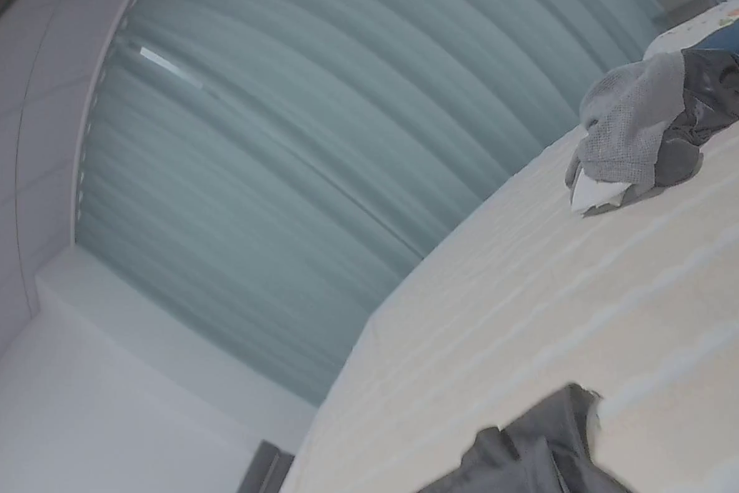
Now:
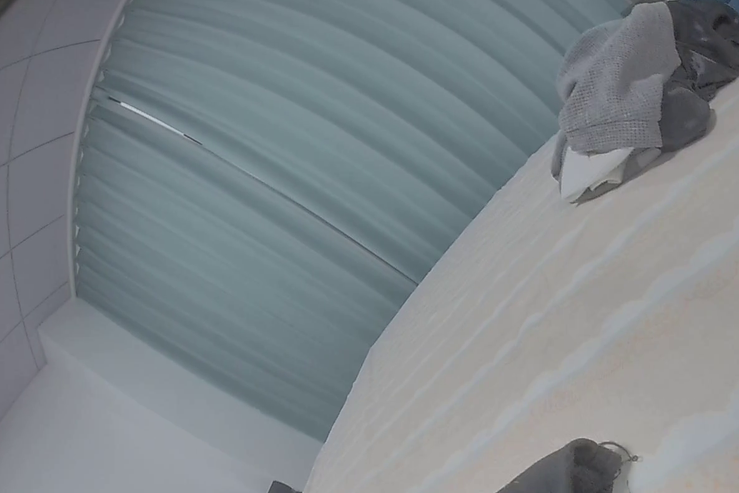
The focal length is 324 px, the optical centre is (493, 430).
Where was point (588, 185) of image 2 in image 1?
[594, 204]
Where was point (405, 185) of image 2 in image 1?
[419, 161]
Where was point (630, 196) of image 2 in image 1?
[624, 220]
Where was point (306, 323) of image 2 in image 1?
[308, 286]
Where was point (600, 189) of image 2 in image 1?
[602, 208]
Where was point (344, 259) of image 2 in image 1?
[352, 227]
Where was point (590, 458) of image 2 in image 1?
[578, 395]
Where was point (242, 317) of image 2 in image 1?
[244, 275]
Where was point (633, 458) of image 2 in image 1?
[601, 397]
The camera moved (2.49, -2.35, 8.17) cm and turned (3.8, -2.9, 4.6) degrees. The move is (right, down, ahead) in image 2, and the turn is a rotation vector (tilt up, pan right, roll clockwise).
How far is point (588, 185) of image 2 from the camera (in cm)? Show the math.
Match in image 1: (594, 204)
Lens distortion: too large to triangulate
Estimated depth ≈ 24.7 cm
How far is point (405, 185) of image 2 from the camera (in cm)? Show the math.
Match in image 1: (419, 161)
Lens distortion: too large to triangulate
Estimated depth ≈ 117.2 cm
